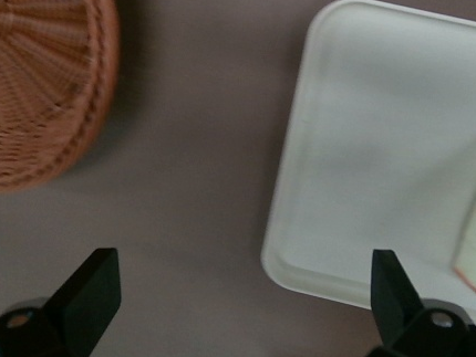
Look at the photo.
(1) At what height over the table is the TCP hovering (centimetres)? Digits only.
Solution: 19.2
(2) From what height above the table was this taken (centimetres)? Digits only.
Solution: 32.5
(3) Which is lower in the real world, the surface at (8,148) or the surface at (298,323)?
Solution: surface at (298,323)
